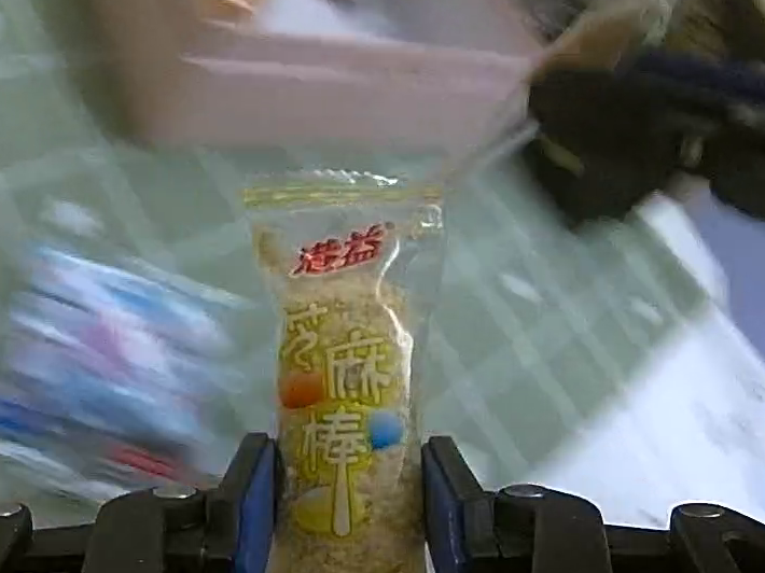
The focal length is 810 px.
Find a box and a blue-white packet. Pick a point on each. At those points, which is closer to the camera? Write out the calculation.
Box: pixel (329, 80), depth ≈ 31.0 cm
Blue-white packet: pixel (113, 371), depth ≈ 25.1 cm
Comparison: 25.1 < 31.0
Closer: blue-white packet
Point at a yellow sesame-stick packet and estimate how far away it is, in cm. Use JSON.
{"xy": [347, 403], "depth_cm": 13.2}
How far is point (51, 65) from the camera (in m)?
0.303
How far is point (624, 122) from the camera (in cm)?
14.5
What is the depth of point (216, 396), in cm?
26.6
